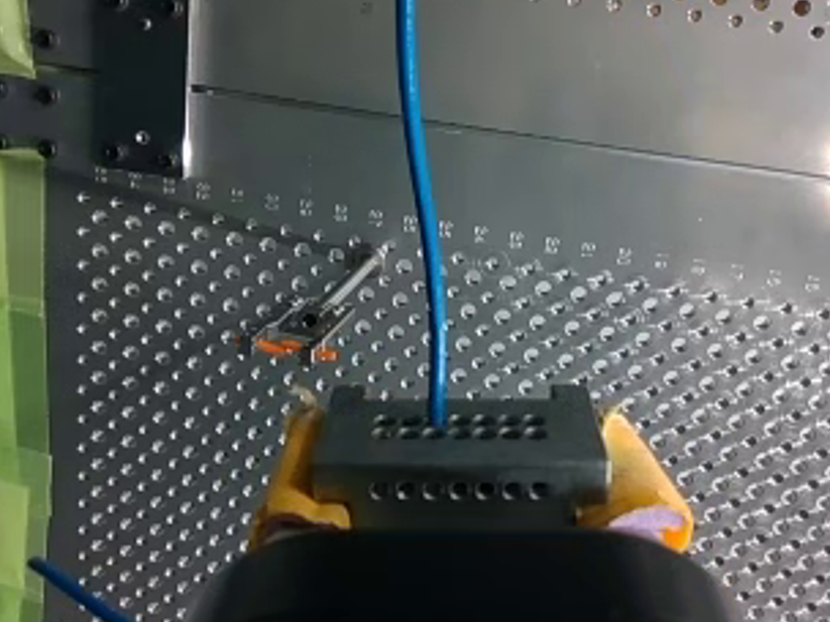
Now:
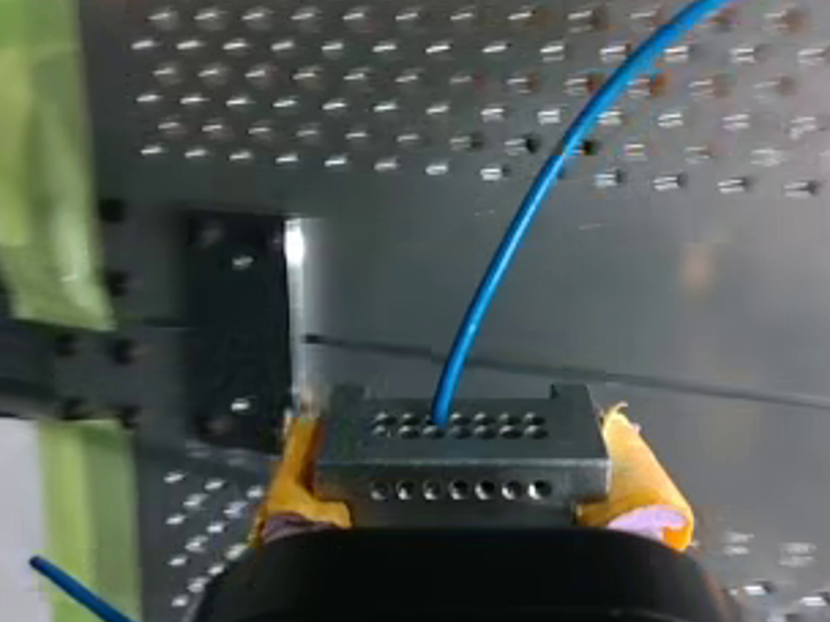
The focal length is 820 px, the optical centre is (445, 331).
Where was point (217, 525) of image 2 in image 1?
[118, 233]
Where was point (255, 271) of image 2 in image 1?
[159, 32]
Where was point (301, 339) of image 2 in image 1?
[194, 88]
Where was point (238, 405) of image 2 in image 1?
[140, 137]
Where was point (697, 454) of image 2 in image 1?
[459, 176]
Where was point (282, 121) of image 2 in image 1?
out of view
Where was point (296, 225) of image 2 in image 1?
[190, 0]
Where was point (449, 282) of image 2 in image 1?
[301, 50]
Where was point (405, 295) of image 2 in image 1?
[270, 59]
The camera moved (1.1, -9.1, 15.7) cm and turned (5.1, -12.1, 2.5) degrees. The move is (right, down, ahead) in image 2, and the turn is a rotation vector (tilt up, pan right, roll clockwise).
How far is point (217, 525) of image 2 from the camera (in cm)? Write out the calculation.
Same point in image 1: (118, 233)
Lens distortion: small
Without the rotation = (118, 233) rotated by (-5.1, 12.1, -2.5) degrees = (305, 320)
Shift in y = 320 − 525 = -205 px
Pixels from centre = 320 − 331 = -11 px
Depth = (focal length × move down − pixels from centre × move ahead) ÷ shift = (820 × (-9.1) − (-11) × 15.7) ÷ (-205) = (-7462 − (-172.7)) ÷ (-205) = -7289.3 ÷ (-205) = 35.6 cm
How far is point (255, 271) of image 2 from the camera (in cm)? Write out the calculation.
Same point in image 1: (159, 32)
Lens distortion: small
Without the rotation = (159, 32) rotated by (-5.1, 12.1, -2.5) degrees = (337, 133)
Shift in y = 133 − 271 = -138 px
Pixels from centre = 133 − 331 = -198 px
Depth = (focal length × move down − pixels from centre × move ahead) ÷ shift = (820 × (-9.1) − (-198) × 15.7) ÷ (-138) = (-7462 − (-3108.6)) ÷ (-138) = -4353.4 ÷ (-138) = 31.5 cm
